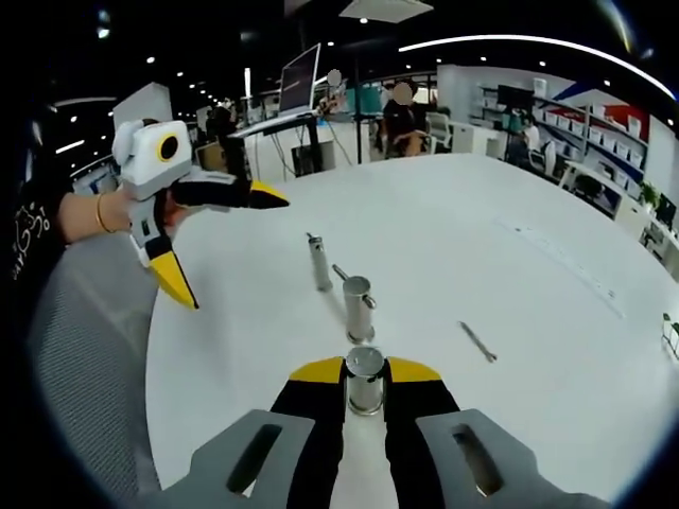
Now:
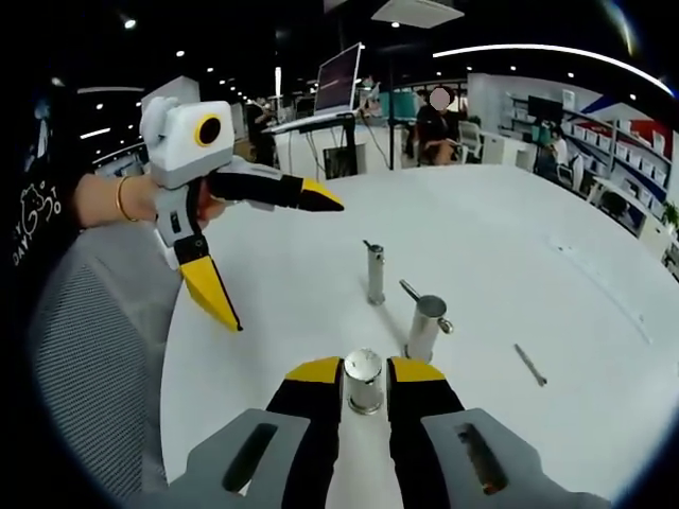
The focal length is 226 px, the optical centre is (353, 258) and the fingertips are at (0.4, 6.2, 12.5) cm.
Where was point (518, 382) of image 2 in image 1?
[464, 357]
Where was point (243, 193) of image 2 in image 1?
[202, 198]
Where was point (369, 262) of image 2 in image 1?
[311, 252]
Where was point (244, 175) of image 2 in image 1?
[201, 182]
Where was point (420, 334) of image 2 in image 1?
[358, 315]
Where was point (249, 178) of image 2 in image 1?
[206, 185]
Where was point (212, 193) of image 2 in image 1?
[176, 201]
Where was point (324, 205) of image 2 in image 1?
[271, 202]
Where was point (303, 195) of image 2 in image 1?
[252, 195]
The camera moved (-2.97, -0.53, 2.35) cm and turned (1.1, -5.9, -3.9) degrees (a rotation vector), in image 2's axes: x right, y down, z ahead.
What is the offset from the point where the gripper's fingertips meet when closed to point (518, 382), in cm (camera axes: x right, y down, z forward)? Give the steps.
Same point in image 1: (464, 357)
Lens distortion: too large to triangulate
Depth ≈ 12.9 cm
Right of the camera ≈ 13.9 cm
Down from the camera ≈ 10.4 cm
From the fingertips = (right, down, depth) - fingertips = (13.9, 10.4, 12.9) - (0.4, 6.2, 12.5) = (13.5, 4.2, 0.4) cm
Is that point where the fingertips would close? no
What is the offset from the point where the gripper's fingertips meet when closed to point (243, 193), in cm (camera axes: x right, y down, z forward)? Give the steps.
Same point in image 1: (202, 198)
Lens distortion: too large to triangulate
Depth ≈ 18.8 cm
Right of the camera ≈ -10.4 cm
Down from the camera ≈ -6.1 cm
From the fingertips = (right, down, depth) - fingertips = (-10.4, -6.1, 18.8) - (0.4, 6.2, 12.5) = (-10.8, -12.3, 6.3) cm
Is that point where the fingertips would close? no
